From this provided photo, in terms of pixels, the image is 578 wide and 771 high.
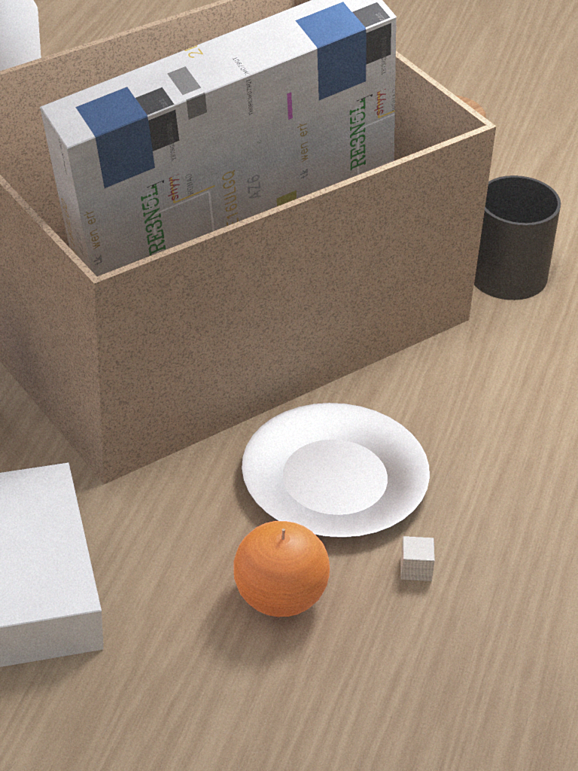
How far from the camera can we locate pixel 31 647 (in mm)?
1327

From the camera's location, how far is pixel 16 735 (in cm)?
128.8

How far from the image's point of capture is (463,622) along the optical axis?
4.539 feet

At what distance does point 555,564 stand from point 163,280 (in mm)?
396

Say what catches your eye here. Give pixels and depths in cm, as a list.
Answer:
- plate (336, 469): 149.8 cm
- cube (417, 559): 139.7 cm

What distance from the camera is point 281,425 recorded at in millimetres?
1523

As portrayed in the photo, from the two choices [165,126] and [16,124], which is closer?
[165,126]

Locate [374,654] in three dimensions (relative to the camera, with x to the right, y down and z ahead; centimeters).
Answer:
(6.6, 20.9, 135.6)

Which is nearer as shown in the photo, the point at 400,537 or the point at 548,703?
the point at 548,703

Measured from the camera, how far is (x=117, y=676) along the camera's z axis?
1.33m

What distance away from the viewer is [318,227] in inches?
57.00

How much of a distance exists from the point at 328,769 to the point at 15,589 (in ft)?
0.90

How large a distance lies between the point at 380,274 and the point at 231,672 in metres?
0.39

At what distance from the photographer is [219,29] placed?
165.8 cm

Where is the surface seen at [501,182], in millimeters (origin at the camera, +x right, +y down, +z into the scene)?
(204, -195, 1676)

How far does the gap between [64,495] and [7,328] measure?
0.20 metres

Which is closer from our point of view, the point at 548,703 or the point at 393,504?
the point at 548,703

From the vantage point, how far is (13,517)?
138.4 cm
